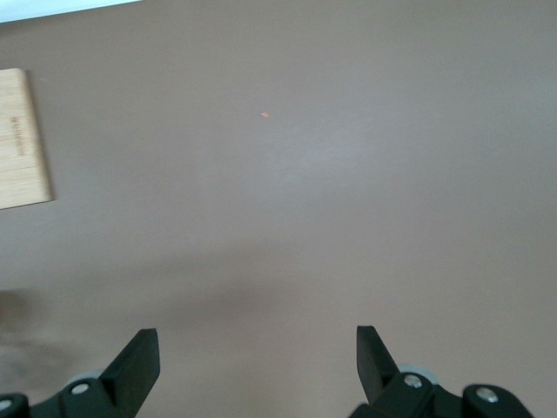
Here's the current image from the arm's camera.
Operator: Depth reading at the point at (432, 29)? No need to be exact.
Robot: 62 centimetres
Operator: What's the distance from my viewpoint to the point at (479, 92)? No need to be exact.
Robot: 62 centimetres
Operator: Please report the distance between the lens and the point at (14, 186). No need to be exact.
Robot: 59 centimetres
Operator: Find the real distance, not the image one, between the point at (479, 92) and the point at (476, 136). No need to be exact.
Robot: 8 centimetres
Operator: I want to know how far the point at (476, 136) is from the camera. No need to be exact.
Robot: 63 centimetres
